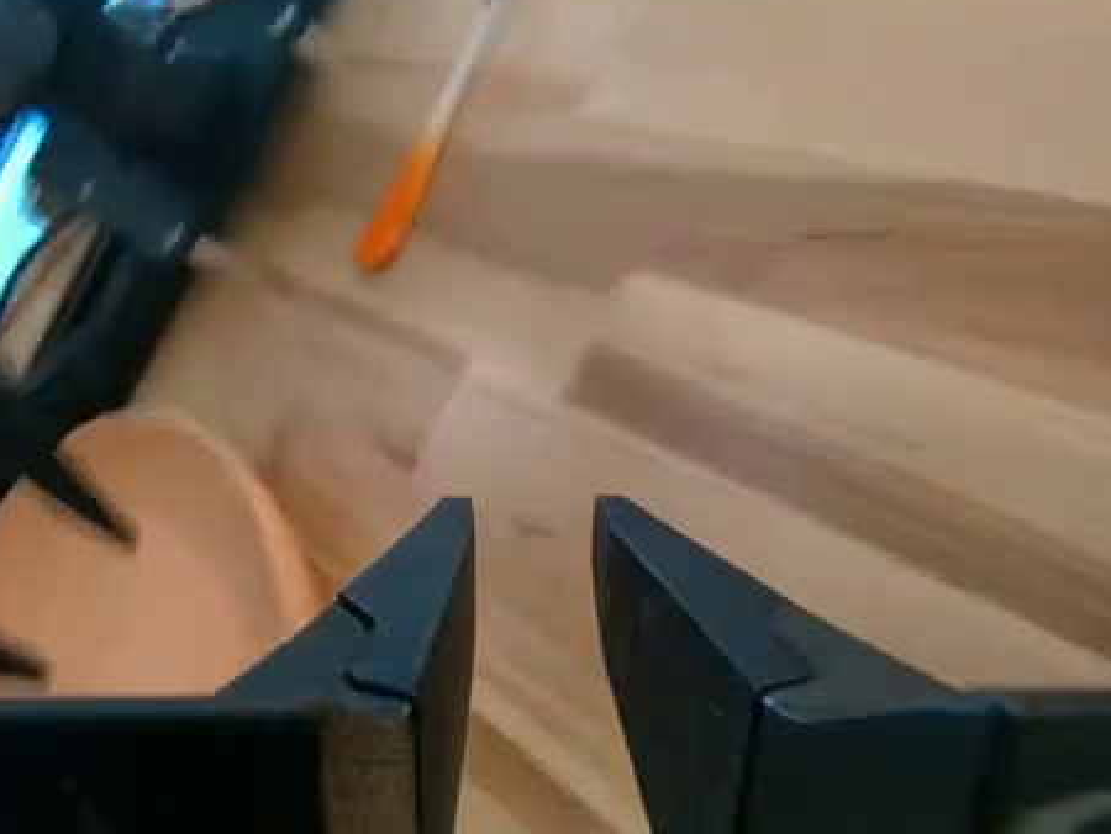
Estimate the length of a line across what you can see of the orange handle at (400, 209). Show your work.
Real span ≈ 5.9 cm
Edge pixels: (367, 270), (442, 134)
Apparent span = √((442 - 367)² + (270 - 134)²) = 155 px
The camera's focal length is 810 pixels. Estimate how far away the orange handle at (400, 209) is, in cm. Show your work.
Depth = focal length · real span / apparent span = 810 · 5.9 / 155 = 30.8 cm
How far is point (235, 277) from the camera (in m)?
0.361
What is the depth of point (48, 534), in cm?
35.4
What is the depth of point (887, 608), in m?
0.173
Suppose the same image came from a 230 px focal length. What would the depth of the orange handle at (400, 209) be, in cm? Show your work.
Depth = focal length · real span / apparent span = 230 · 5.9 / 155 = 8.8 cm
